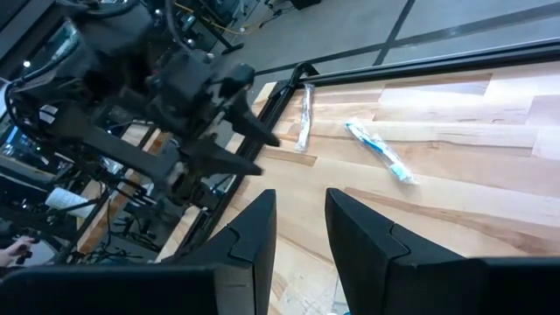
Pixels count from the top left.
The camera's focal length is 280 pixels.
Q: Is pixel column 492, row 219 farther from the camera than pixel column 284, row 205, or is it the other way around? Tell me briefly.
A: pixel column 284, row 205
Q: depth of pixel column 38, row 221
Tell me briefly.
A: 1477 mm from the camera.
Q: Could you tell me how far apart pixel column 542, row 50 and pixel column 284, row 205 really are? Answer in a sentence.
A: It's about 438 mm.
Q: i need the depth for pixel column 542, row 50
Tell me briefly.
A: Roughly 353 mm.
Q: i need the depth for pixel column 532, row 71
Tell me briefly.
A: Roughly 364 mm from the viewpoint.
